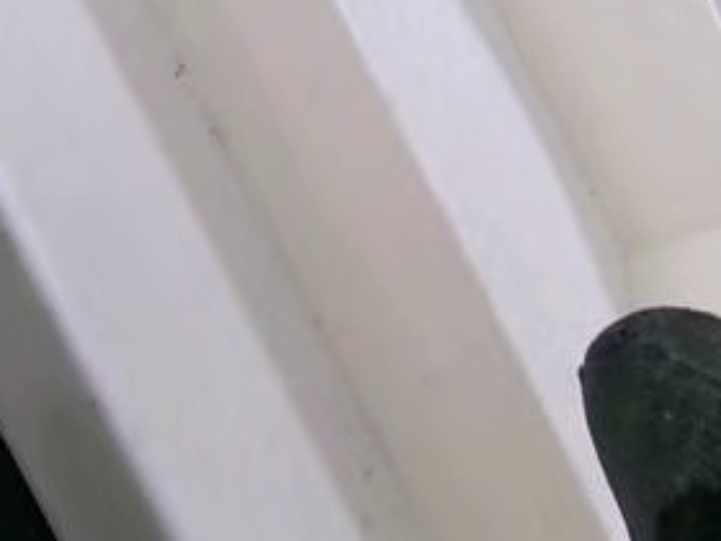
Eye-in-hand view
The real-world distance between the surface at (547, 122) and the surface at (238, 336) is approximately 2.9 in.
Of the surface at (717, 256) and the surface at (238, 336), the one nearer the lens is the surface at (238, 336).
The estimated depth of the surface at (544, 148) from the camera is 7.1 in.
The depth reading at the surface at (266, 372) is 5.5 in.
